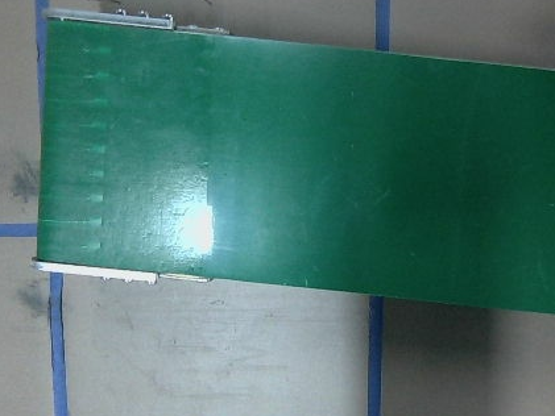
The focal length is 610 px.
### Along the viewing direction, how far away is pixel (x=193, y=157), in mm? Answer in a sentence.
In camera coordinates, pixel (x=193, y=157) has a depth of 389 millimetres.

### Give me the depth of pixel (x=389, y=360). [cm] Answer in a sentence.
Relative to the camera, pixel (x=389, y=360) sits at a depth of 45.6 centimetres.

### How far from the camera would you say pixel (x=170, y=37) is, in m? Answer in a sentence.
Pixel (x=170, y=37) appears at a camera distance of 0.383 metres.

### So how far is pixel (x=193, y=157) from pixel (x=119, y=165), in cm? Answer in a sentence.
The estimated distance from pixel (x=119, y=165) to pixel (x=193, y=157) is 4.7 centimetres.

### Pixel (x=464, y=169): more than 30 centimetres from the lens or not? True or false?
true

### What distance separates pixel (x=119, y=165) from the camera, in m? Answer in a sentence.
The distance between the lens and pixel (x=119, y=165) is 0.394 metres.

